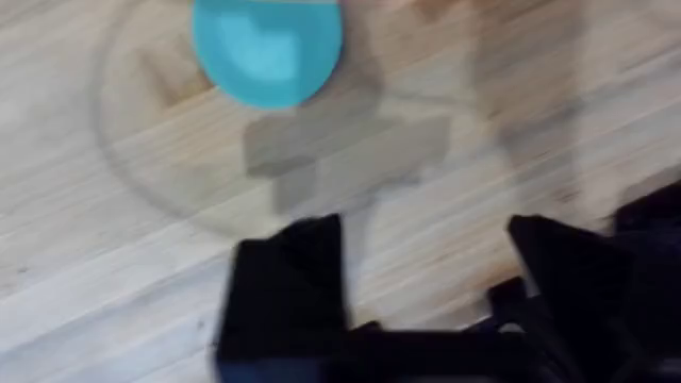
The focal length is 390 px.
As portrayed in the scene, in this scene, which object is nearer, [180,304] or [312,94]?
[312,94]

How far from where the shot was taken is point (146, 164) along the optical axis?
0.33 metres

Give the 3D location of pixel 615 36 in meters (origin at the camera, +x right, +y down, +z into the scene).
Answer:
(0.263, -0.150, 0.367)

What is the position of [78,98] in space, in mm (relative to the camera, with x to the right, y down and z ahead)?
(-202, -76, 302)

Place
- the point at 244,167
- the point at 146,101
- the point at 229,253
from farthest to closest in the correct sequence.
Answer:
1. the point at 229,253
2. the point at 244,167
3. the point at 146,101

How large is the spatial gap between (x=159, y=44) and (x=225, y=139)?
0.287 ft

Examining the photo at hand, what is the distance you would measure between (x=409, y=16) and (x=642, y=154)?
0.31m

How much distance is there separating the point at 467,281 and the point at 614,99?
0.24 m

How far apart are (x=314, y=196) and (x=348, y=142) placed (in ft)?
0.20

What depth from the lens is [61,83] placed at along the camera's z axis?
29.6 cm

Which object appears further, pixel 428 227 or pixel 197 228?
pixel 428 227

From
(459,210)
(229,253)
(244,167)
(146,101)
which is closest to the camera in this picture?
(146,101)

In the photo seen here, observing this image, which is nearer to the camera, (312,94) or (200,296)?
(312,94)

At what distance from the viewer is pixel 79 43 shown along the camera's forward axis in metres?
0.29

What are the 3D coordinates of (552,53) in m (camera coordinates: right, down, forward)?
(0.201, -0.132, 0.362)

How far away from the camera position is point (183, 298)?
1.241 ft

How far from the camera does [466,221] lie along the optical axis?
41.2cm

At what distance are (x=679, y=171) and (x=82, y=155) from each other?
612 mm

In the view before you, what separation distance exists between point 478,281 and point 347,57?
11.31 inches

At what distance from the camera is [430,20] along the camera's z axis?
0.33m

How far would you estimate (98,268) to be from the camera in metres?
0.35

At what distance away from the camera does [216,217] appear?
0.36 metres

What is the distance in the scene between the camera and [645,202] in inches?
17.61
